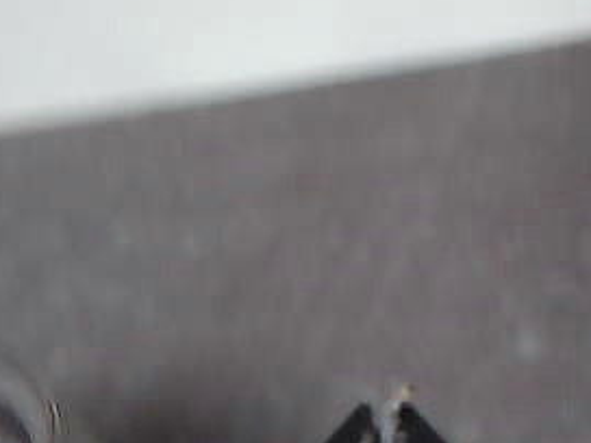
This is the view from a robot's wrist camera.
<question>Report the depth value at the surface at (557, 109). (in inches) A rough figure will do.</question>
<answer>27 inches</answer>
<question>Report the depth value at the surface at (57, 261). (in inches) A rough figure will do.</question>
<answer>30 inches</answer>
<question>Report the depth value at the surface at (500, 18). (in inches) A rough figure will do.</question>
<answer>31 inches</answer>
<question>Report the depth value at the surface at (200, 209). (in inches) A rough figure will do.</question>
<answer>30 inches</answer>
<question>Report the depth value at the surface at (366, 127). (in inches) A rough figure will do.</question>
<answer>30 inches</answer>
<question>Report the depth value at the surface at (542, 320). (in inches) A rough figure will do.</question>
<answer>21 inches</answer>
